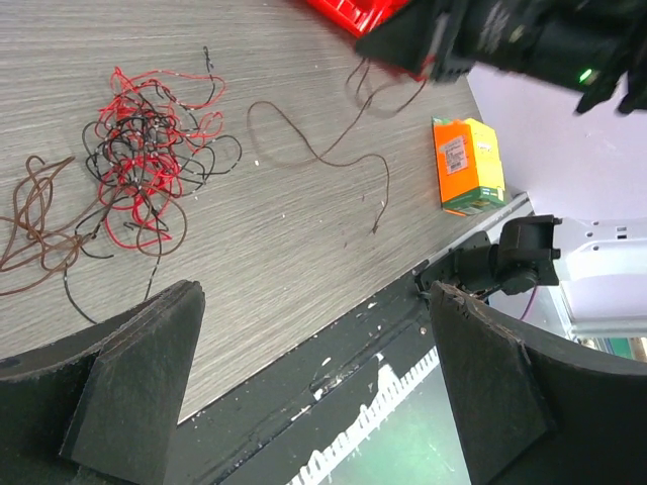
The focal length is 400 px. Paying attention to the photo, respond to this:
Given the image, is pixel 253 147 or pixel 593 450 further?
pixel 253 147

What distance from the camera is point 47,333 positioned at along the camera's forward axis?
28.1 cm

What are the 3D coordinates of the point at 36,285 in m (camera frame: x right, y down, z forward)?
(-0.207, 0.029, 0.282)

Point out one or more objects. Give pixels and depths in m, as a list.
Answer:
- orange box (468, 162): 0.572 m

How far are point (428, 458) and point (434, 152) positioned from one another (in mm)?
432

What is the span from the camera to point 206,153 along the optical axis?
1.260 ft

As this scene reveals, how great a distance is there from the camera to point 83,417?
7.5 centimetres

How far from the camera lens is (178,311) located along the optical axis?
0.124m

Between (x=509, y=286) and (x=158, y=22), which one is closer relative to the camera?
(x=158, y=22)

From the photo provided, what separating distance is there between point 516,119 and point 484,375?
771mm

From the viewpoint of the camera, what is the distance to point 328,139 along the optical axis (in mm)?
485

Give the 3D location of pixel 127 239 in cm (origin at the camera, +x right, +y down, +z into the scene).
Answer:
(-16.2, -0.4, 32.5)

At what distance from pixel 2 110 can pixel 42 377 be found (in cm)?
31.9

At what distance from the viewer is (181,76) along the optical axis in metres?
0.383

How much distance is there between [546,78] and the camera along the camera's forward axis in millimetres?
287

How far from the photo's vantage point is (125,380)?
9.1 centimetres

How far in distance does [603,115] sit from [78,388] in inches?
31.84

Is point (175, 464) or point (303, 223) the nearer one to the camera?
point (175, 464)
